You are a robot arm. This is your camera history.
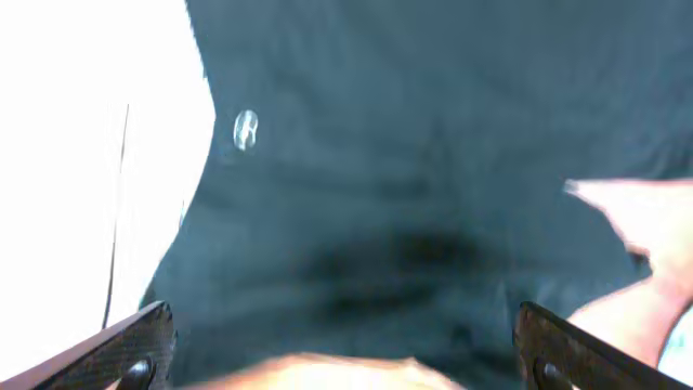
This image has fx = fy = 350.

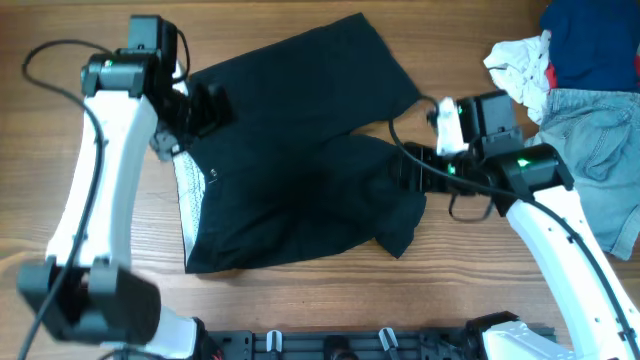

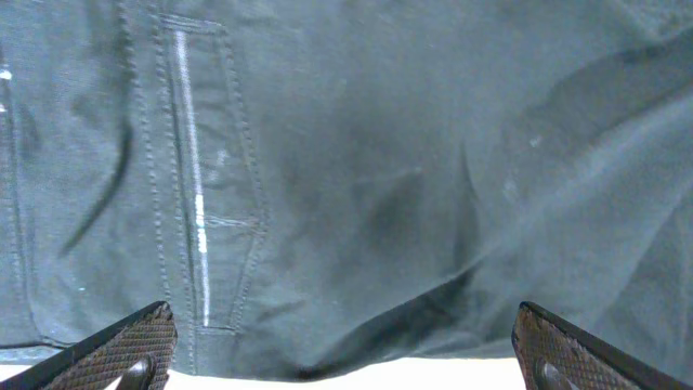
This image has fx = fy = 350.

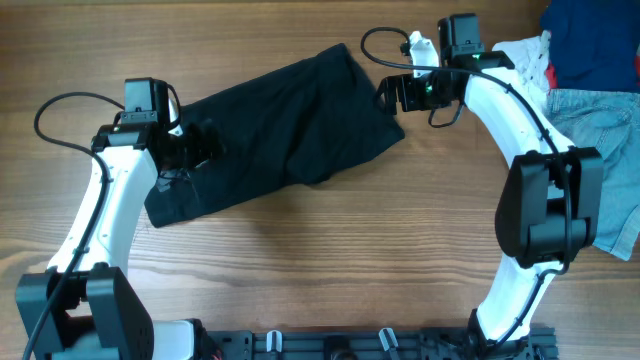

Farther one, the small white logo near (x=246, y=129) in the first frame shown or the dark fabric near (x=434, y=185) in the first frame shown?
dark fabric
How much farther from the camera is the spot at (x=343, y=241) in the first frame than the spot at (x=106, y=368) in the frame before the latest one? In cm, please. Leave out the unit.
23
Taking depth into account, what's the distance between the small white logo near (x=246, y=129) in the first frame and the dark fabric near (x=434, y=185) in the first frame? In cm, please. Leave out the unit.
16
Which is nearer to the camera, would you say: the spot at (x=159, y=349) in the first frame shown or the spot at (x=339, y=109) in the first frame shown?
spot at (x=159, y=349) in the first frame shown
